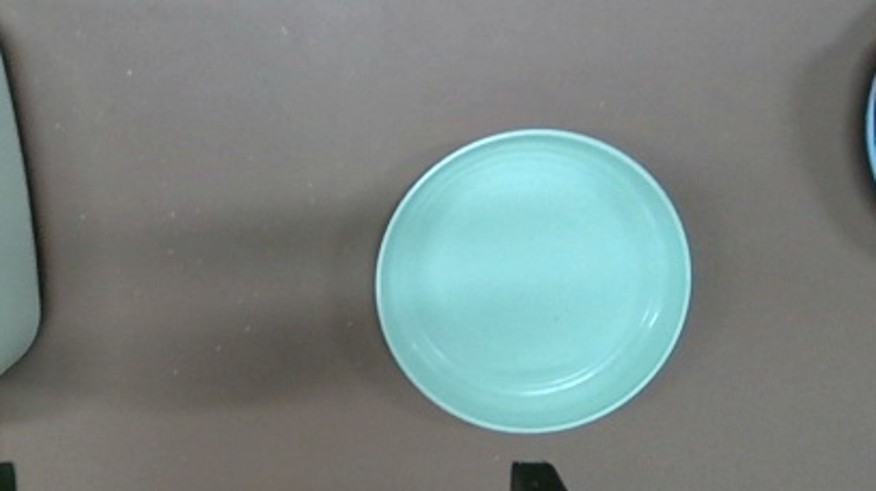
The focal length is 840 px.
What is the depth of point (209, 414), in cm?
57.8
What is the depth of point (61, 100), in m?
0.55
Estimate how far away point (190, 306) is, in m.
0.57
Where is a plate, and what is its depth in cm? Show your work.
Location: (534, 261)
Endpoints: (377, 281), (689, 281)
Size in pixels = 689 - 377 = 312 px
Physical size: about 19.8 cm
Distance from the camera = focal length * physical size / size in pixels = 840 * 19.8 / 312 = 53.3 cm
